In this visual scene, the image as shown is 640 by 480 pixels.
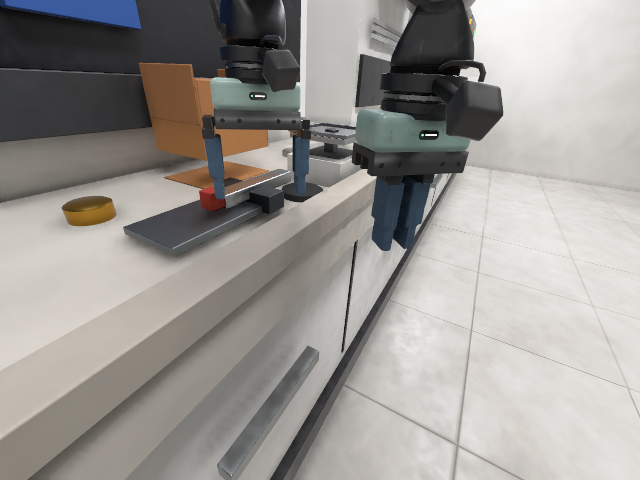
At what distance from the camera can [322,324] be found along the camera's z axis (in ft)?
2.57

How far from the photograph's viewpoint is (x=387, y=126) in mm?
227

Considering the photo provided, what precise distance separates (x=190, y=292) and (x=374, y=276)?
3.368 ft

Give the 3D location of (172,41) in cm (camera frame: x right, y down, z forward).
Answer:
(-30.1, -40.5, 58.3)

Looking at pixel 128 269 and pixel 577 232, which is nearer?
pixel 128 269

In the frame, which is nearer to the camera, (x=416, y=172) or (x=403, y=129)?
(x=403, y=129)

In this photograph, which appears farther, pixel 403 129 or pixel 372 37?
pixel 372 37

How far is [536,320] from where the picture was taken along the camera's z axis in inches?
59.78

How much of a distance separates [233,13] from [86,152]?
1.494 ft

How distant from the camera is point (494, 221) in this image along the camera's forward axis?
2650mm

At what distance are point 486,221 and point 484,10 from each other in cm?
309.5

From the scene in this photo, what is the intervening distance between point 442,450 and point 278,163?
1.06m

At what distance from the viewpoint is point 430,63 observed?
210 millimetres

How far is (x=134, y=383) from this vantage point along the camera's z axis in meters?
0.20

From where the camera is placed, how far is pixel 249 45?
11.12 inches

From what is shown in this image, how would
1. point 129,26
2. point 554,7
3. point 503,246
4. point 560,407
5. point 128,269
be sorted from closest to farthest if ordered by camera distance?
point 128,269 → point 129,26 → point 560,407 → point 503,246 → point 554,7

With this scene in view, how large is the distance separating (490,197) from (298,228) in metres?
3.52

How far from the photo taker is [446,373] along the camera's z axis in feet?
3.97

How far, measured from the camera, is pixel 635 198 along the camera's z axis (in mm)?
3467

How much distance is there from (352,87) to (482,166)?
152.88 inches

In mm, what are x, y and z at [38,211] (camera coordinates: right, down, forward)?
(-431, -44, 438)

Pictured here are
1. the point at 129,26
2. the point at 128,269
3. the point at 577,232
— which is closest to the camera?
the point at 128,269

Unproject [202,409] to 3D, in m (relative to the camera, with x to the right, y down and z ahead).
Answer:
(-0.171, 0.246, 0.415)
